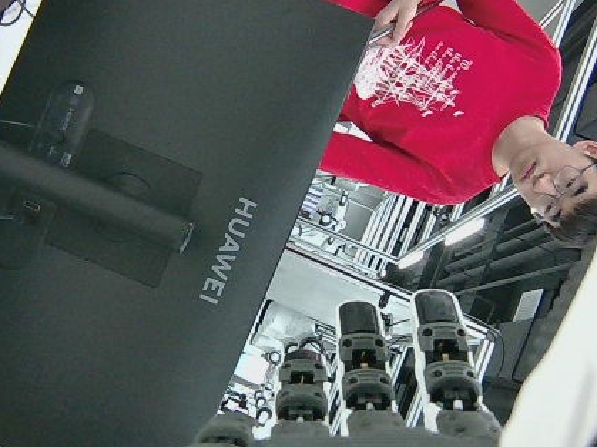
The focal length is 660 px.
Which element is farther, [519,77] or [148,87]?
[519,77]

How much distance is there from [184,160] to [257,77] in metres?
0.107

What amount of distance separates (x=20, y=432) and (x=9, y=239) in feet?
0.617

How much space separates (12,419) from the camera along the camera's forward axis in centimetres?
64.1

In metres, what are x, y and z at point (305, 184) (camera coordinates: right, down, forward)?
(0.007, -0.038, 0.642)

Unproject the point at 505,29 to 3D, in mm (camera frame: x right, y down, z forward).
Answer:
(507, -477, 1634)

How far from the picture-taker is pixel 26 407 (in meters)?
0.639

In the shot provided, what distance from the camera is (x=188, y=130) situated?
64.4cm

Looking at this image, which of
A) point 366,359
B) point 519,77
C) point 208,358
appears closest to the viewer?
point 366,359

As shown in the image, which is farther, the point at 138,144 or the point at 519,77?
the point at 519,77

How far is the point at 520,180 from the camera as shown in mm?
1513

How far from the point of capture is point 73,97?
0.651m

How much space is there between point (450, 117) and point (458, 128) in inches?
1.32

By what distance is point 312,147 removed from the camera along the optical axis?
644mm

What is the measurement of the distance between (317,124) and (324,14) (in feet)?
0.360

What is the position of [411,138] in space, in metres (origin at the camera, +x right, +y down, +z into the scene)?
(0.287, -0.216, 1.692)

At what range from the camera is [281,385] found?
21.5cm

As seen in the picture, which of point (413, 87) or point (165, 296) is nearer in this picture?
point (165, 296)

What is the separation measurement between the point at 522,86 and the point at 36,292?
1331 mm

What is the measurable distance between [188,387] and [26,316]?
6.78 inches

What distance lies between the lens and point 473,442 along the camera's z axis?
103 millimetres

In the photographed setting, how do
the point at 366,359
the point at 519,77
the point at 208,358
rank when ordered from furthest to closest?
the point at 519,77, the point at 208,358, the point at 366,359

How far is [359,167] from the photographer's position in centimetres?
169.0
